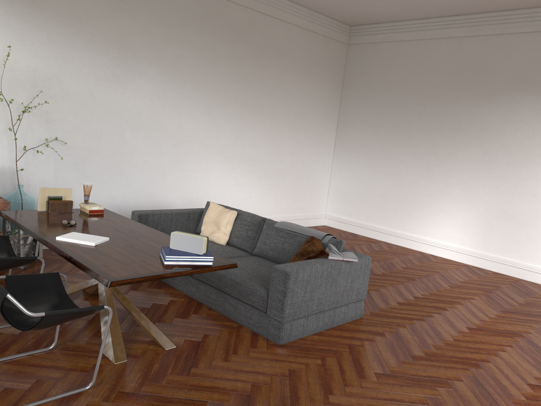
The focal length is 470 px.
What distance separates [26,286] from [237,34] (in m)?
5.42

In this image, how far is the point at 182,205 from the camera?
7246 millimetres

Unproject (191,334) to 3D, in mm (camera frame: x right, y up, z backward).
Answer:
(-664, -1022, -3937)

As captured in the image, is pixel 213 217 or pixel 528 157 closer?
pixel 213 217

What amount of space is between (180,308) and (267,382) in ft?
4.75

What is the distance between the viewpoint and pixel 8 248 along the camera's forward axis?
162 inches

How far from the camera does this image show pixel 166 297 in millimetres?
4721

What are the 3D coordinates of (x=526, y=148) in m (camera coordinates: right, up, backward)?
(3.86, 0.98, -7.05)

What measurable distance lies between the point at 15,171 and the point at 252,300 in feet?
11.1

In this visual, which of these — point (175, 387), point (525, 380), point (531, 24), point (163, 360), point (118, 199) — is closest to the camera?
point (175, 387)

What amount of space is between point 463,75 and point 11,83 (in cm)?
658

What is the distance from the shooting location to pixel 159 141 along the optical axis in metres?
6.76

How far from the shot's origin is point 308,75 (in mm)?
8646

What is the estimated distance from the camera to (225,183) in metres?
7.77

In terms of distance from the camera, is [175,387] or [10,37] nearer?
[175,387]

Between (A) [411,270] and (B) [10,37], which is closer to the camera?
(B) [10,37]

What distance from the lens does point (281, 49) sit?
26.4 feet

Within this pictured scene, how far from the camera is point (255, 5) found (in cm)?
746

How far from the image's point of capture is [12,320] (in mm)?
2872

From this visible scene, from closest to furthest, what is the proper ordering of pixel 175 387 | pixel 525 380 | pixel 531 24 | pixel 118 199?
pixel 175 387 < pixel 525 380 < pixel 118 199 < pixel 531 24

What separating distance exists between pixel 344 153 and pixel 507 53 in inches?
131

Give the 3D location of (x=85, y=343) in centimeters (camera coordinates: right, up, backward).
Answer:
(-141, -100, -357)

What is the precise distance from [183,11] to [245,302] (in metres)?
4.47
